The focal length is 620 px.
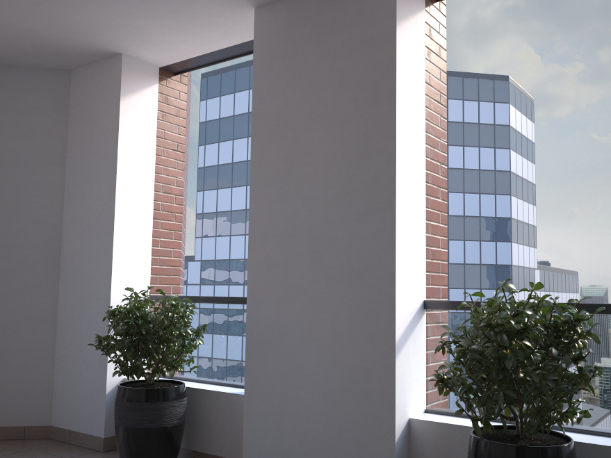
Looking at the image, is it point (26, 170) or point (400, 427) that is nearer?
point (400, 427)

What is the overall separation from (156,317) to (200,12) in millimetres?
1947

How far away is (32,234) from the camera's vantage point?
15.9ft

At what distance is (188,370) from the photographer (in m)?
4.40

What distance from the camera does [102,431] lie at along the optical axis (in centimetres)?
436

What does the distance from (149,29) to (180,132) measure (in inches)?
40.4

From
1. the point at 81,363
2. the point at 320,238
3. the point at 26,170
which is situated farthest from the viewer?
the point at 26,170

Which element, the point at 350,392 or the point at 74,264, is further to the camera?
the point at 74,264

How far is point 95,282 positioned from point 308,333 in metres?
1.97

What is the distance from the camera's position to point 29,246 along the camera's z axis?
484 cm

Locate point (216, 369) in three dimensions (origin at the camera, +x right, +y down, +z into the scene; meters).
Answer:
(-0.61, 0.97, 4.24)

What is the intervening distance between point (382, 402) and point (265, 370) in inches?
30.4

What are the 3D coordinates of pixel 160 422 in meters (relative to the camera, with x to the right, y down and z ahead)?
(-0.87, 1.17, 3.72)

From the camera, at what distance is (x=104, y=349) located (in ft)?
12.8

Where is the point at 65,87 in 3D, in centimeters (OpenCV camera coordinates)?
(-193, -114, 501)

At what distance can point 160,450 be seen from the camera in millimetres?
3720

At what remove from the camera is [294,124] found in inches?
142

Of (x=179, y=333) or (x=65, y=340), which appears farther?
(x=65, y=340)

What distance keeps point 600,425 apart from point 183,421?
239 centimetres

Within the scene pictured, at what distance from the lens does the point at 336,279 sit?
10.9 ft

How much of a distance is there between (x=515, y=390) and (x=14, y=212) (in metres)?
4.00

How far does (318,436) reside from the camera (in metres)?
3.29

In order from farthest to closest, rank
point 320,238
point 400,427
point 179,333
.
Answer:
1. point 179,333
2. point 320,238
3. point 400,427
